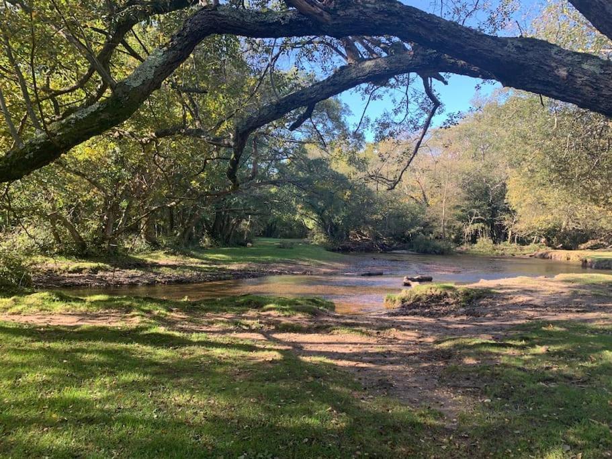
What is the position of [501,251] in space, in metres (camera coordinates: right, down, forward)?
(22.72, 2.58, 44.97)

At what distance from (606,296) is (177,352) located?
13.3m

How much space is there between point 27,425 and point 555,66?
664cm

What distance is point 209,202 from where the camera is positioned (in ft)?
74.0

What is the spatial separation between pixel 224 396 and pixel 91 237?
19635 mm

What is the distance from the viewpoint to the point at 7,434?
11.5 feet

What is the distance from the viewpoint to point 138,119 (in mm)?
10016

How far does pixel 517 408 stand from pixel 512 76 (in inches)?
158

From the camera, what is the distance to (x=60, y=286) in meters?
16.2

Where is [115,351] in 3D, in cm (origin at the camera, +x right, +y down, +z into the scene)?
(-315, 201, 639)

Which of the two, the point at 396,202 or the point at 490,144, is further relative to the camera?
the point at 490,144

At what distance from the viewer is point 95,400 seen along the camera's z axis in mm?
4355

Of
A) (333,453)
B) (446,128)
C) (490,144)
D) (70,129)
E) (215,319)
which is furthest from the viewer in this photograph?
(490,144)

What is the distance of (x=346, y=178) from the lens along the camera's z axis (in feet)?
109

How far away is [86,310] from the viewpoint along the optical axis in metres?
10.4

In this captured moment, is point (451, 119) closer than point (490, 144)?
Yes

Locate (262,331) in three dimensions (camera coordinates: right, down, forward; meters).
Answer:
(-1.06, 2.48, 9.41)

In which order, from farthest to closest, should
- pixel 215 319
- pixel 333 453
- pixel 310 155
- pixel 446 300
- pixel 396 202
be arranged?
1. pixel 396 202
2. pixel 310 155
3. pixel 446 300
4. pixel 215 319
5. pixel 333 453

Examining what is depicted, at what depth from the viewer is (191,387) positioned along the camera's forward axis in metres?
5.00

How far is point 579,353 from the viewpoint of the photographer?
6352mm

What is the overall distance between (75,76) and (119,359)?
7.42 metres

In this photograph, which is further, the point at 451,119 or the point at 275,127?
the point at 275,127

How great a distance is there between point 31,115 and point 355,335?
24.9 feet
